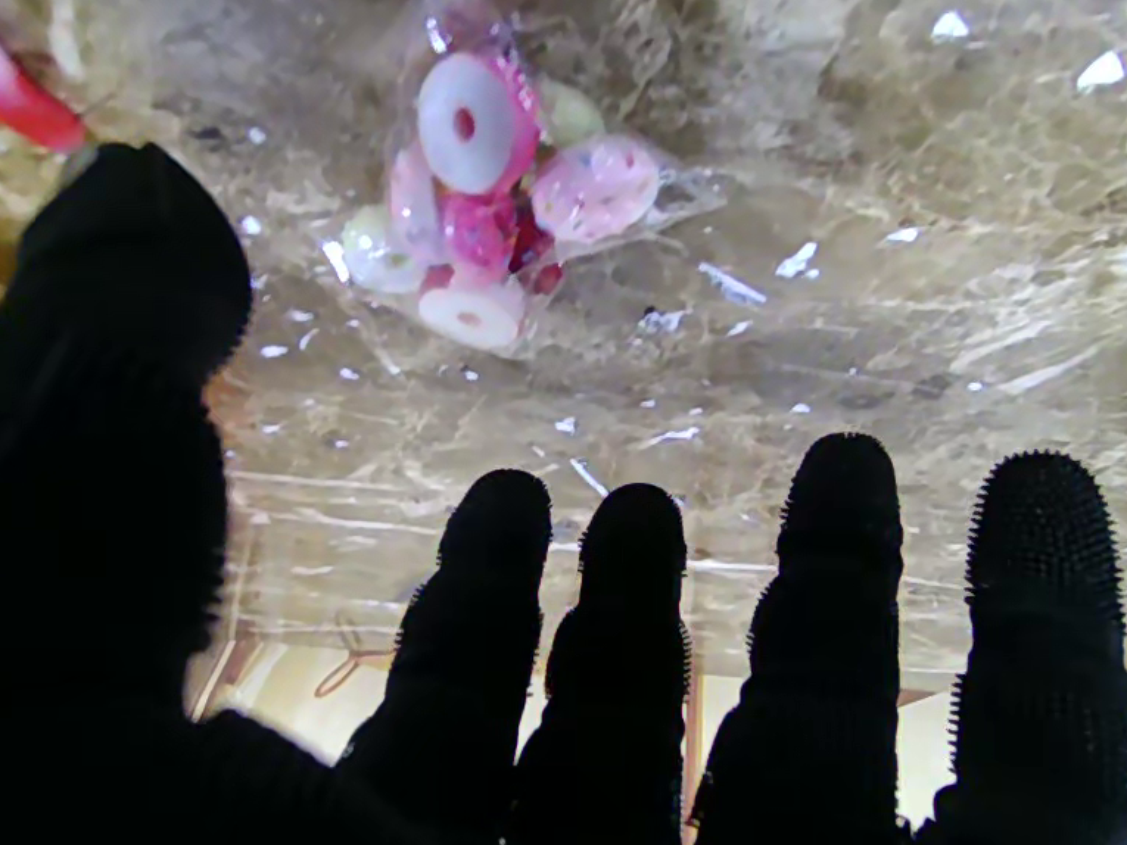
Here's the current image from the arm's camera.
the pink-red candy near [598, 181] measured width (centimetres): 2.5
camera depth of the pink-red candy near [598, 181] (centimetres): 14.7
